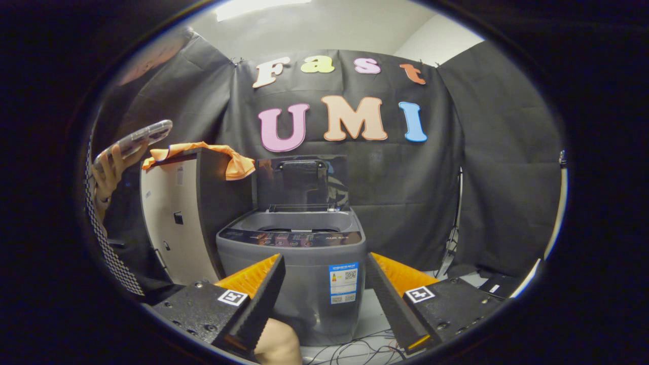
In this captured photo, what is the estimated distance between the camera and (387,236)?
0.821 m

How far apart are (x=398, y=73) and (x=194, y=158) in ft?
3.862

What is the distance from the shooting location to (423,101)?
29.99 inches

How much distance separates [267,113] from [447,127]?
107.1cm

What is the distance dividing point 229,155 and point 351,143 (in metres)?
0.568

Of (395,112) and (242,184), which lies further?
(395,112)

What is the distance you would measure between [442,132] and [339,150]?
64.2cm

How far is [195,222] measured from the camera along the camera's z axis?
0.898 feet

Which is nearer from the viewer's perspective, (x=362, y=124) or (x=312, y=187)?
(x=312, y=187)

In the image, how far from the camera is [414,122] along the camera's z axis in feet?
2.538

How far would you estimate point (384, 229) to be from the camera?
2.686 feet

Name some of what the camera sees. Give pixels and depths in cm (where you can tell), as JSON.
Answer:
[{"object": "pale cabinet", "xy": [172, 223]}, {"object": "clothes", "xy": [239, 167], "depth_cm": 41.7}, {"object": "washing machine lid", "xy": [303, 182], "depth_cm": 53.7}, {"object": "clear case", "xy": [135, 139]}]

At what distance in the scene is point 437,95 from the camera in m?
0.748

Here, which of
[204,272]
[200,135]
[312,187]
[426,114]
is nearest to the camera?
[204,272]

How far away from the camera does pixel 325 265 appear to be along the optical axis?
239 mm

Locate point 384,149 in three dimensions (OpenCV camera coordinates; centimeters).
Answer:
(28.0, -22.9, 79.2)

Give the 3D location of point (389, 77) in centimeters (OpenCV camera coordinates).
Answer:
(37.0, -79.1, 75.4)

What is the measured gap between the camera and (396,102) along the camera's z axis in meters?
0.767
